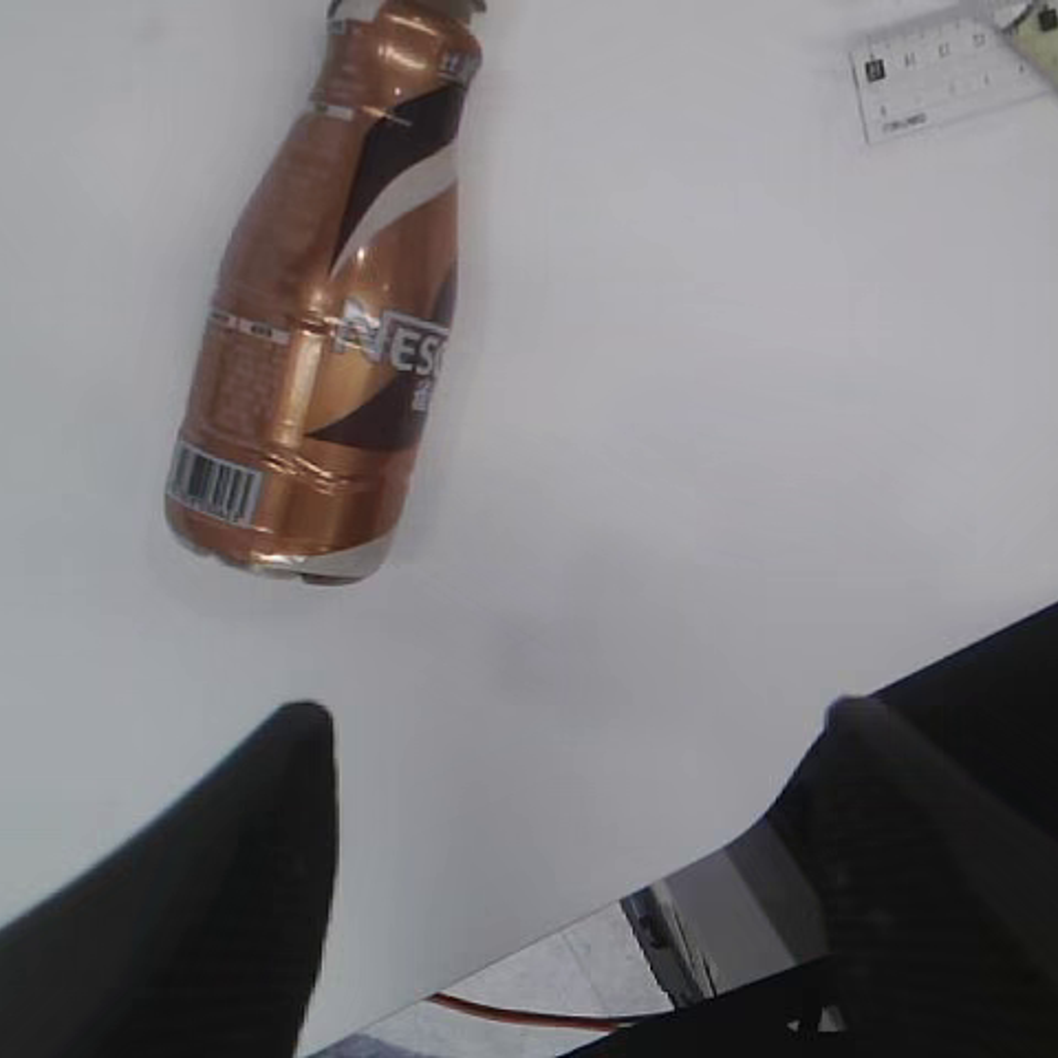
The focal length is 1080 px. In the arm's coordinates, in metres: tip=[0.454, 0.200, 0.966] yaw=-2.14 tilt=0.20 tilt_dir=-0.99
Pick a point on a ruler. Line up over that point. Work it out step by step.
Ruler: pixel (931, 71)
Going straight down, the gripper lands at: (515, 475)
Gap right in the picture: about 0.115 m
Gap up in the picture: about 0.112 m
Picture right, in the arm's axes = (cos(yaw), sin(yaw)) = (cos(-2.14), sin(-2.14)) = (-0.539, -0.842)
Picture up, in the arm's axes = (-sin(yaw), cos(yaw)) = (0.842, -0.539)
Move = gap right * picture right + gap up * picture up = 0.115 * (-0.539, -0.842) + 0.112 * (0.842, -0.539) = (0.032, -0.157) m
Goal = tip + move = (0.454, 0.200) + (0.032, -0.157) = (0.486, 0.043) m
Length of the move = sqrt(0.032^2 + (-0.157)^2) = 0.160 m
Lined up to begin with (within 0.02 m)? 0.160 >= 0.02, so no
